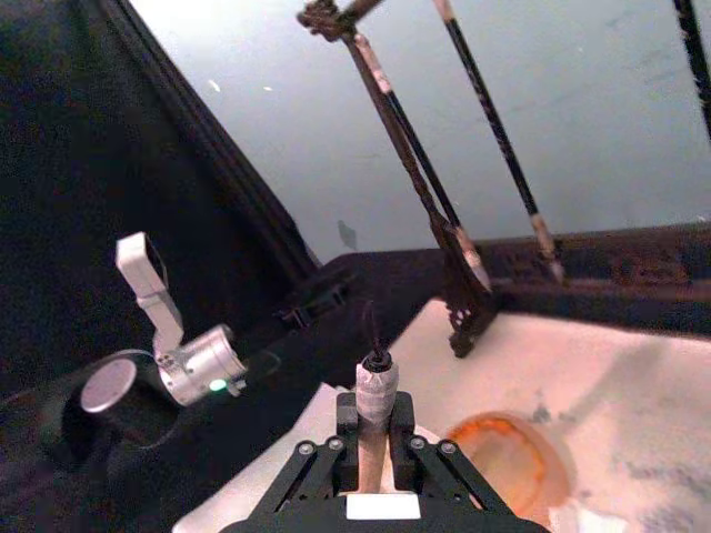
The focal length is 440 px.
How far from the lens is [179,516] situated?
1.609ft

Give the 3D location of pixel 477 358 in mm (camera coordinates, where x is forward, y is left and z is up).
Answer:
(451, -128, -94)

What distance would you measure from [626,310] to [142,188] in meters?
0.914

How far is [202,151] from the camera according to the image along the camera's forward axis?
3.288 ft

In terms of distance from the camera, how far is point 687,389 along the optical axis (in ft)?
0.988

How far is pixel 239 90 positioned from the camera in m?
0.873

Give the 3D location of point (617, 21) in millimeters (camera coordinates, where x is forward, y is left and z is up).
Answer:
(375, -228, 213)

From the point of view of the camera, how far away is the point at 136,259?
347mm

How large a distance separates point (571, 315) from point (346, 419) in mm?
353

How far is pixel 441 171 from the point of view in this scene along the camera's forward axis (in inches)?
24.91

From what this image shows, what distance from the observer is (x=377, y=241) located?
876mm

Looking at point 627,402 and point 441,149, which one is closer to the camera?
point 627,402

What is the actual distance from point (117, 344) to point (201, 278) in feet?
0.721

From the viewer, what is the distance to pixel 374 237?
87.0 cm

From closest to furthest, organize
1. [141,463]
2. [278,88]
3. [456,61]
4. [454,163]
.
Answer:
[456,61] < [454,163] < [141,463] < [278,88]

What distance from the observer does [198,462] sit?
0.569m

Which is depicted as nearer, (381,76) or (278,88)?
(381,76)

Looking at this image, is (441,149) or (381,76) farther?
(441,149)

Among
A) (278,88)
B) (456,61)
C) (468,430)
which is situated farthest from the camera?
(278,88)

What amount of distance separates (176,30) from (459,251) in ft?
2.661

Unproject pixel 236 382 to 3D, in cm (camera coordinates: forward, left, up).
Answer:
(47.6, 12.8, -12.6)

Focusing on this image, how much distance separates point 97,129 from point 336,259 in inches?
22.46

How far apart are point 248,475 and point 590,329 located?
0.382 metres
